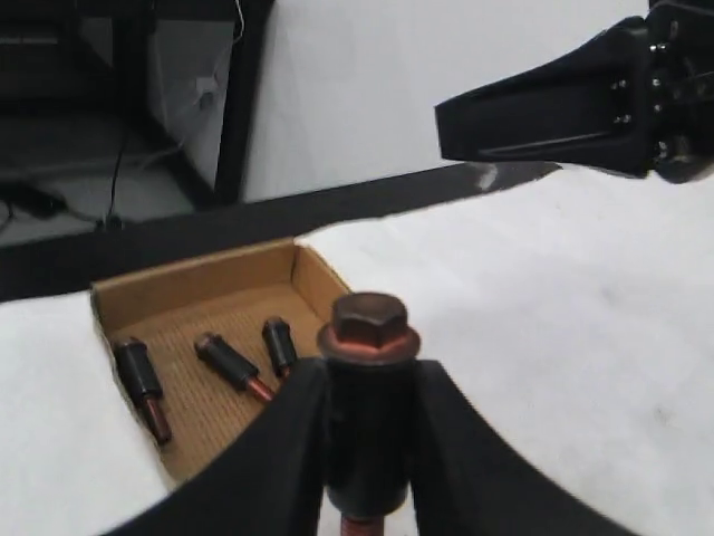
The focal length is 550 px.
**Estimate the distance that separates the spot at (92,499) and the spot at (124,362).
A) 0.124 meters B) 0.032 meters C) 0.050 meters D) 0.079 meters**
D

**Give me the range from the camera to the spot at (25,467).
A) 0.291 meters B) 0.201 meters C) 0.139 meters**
A

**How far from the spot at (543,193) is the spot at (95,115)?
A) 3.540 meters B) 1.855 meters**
B

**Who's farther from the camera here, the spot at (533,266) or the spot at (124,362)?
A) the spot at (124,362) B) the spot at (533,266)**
B

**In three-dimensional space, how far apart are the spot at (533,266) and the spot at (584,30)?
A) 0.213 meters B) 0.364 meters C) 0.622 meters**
B

